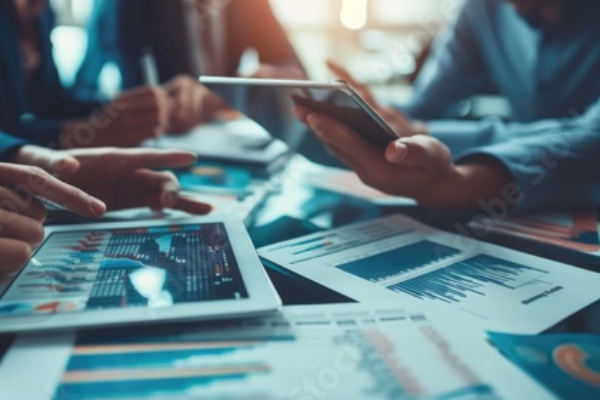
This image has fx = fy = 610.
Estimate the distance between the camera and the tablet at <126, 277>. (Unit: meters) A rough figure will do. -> 0.39 m.
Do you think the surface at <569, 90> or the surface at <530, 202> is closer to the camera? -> The surface at <530, 202>.
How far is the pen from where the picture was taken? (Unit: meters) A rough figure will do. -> 0.85 m.
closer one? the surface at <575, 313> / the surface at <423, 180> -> The surface at <575, 313>.
